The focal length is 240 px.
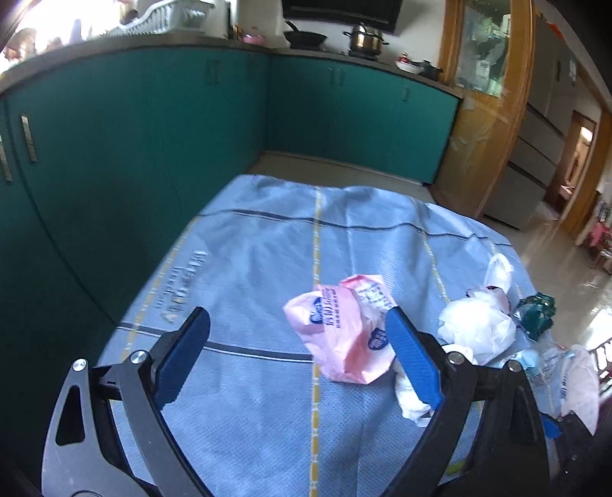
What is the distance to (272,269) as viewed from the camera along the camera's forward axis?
9.09 inches

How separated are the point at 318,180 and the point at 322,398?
1352 mm

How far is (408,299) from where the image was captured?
0.209 metres

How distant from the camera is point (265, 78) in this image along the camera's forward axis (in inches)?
46.15

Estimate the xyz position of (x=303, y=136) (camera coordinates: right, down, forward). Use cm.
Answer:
(4.4, -75.1, 148.9)

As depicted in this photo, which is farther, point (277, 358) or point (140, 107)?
point (140, 107)

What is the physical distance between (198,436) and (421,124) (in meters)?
1.732

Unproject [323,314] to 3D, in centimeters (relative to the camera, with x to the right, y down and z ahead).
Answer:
(1.6, 4.0, 13.3)

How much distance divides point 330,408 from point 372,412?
3.3 cm

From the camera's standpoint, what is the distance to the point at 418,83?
1.072m

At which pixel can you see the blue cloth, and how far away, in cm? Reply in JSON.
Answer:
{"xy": [249, 267], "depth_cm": 22.9}

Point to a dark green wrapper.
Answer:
(536, 313)

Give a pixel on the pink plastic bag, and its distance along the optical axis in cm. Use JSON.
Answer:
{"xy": [340, 332], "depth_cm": 12.5}

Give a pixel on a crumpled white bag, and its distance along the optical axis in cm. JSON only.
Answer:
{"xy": [478, 328], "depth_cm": 14.4}

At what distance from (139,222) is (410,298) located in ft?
2.130

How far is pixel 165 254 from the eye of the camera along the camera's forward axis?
0.694 m

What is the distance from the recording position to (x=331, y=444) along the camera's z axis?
0.381ft

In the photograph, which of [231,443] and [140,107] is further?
[140,107]

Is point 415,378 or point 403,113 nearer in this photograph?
point 415,378

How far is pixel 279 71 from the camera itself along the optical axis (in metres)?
1.196

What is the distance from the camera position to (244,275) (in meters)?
0.222
